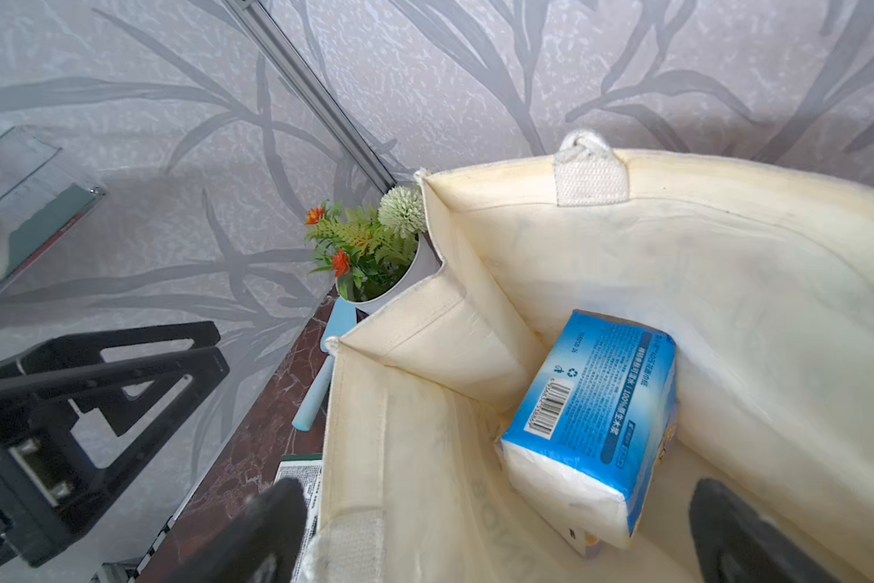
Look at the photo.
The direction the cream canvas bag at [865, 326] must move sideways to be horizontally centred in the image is left.
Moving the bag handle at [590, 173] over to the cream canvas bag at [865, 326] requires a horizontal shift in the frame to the right.
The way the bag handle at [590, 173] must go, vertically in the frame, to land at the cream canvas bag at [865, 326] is down.
